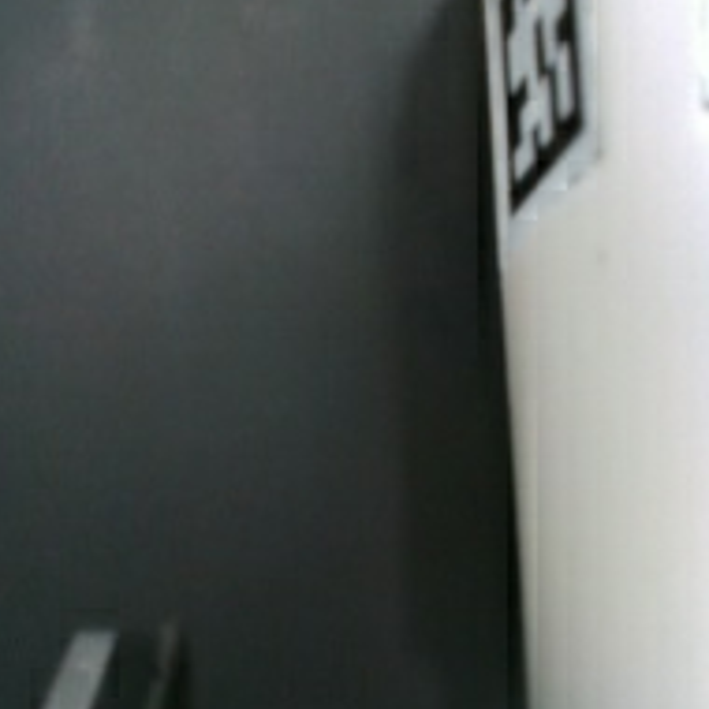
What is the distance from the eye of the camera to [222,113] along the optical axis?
0.125 m

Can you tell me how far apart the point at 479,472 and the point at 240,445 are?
0.149ft

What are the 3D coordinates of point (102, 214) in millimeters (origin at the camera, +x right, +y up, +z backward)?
(-51, 16, -120)

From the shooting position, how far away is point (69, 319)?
0.116m

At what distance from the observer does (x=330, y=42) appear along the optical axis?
0.421 ft

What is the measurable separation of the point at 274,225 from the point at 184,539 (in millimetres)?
39

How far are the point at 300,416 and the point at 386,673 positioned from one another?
31 millimetres

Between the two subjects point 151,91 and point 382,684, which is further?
point 151,91

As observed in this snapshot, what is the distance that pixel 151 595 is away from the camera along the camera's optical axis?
0.350 ft

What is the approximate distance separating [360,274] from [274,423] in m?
0.024

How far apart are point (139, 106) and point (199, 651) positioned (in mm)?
65

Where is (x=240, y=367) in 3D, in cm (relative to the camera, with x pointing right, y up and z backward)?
(-2.2, -0.1, -11.5)

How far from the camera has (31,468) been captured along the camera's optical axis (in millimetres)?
110

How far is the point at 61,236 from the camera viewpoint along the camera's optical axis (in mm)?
119

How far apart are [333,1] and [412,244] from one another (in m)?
0.036

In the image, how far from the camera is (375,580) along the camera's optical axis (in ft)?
0.354

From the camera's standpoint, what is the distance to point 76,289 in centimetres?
11.7

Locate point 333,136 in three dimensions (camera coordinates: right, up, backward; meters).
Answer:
(-0.004, 0.026, -0.124)

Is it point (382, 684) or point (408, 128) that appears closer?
point (382, 684)

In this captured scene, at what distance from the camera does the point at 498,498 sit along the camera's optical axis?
0.111 m
